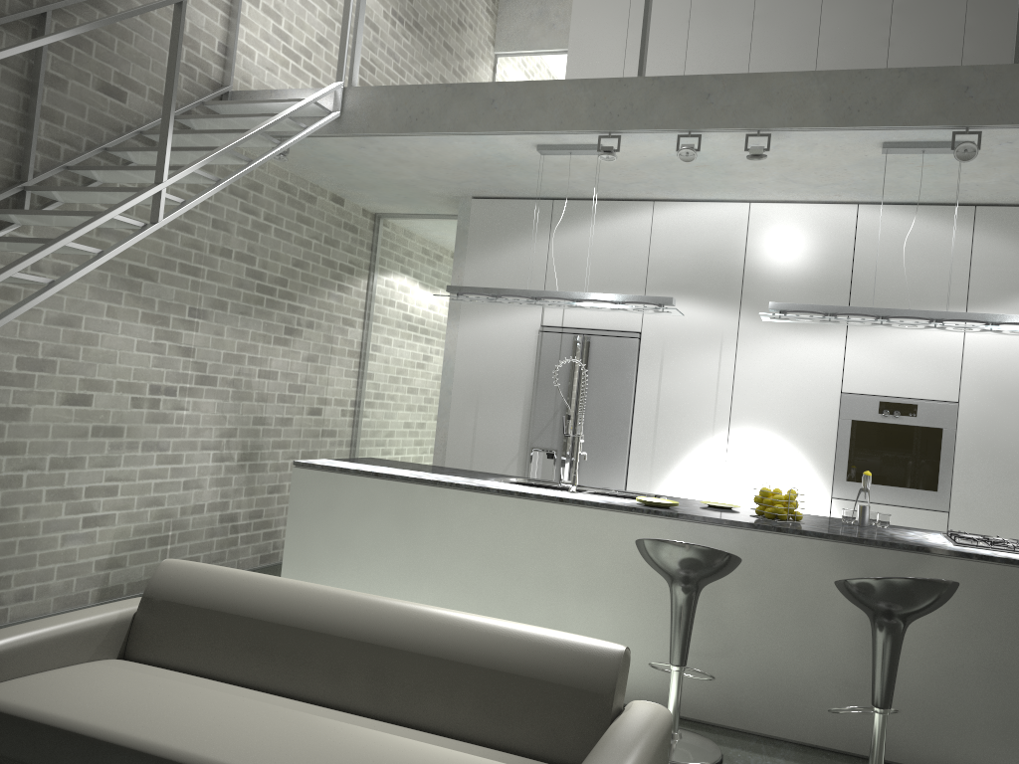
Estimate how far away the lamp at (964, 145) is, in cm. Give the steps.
Opposite edges: (966, 130), (966, 162)
Physical size ≈ 15.5 cm
Size in pixels = 162 - 130 = 32 px
Focal length ≈ 880 px
Depth = focal length * physical size / size in pixels = 880 * 15.5 / 32 = 426.2 cm
